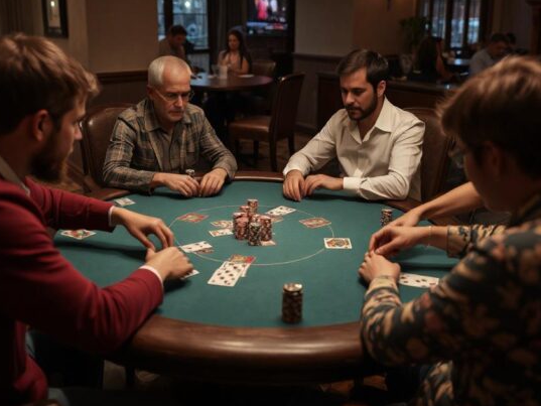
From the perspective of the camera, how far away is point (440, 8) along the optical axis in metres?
9.02

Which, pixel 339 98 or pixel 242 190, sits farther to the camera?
pixel 339 98

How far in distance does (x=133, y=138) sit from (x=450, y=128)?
1732 millimetres

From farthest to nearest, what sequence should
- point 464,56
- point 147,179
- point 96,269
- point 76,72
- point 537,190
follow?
point 464,56 → point 147,179 → point 96,269 → point 76,72 → point 537,190

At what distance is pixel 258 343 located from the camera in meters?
1.14

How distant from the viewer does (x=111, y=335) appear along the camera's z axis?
1107 millimetres

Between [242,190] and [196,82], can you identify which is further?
[196,82]

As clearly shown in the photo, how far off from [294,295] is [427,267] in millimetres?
499

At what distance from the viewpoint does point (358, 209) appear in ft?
6.78

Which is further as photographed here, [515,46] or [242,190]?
[515,46]

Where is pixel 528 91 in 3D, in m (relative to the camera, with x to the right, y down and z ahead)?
(0.41, -0.18, 0.91)

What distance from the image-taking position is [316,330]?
1.19m

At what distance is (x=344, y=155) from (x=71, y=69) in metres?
1.66

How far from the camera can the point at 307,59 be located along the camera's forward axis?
7645 mm

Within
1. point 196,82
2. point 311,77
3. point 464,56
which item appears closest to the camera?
point 196,82

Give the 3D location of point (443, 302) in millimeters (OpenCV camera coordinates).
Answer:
(279, 160, 931)

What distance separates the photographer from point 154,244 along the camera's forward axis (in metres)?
1.71

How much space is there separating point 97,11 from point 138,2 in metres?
0.44

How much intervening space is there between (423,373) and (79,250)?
997mm

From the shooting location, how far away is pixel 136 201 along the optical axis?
2.13m

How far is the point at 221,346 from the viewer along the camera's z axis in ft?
3.71

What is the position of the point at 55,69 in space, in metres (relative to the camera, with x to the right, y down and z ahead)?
(-0.41, -0.26, 1.08)

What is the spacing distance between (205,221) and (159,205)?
0.88ft
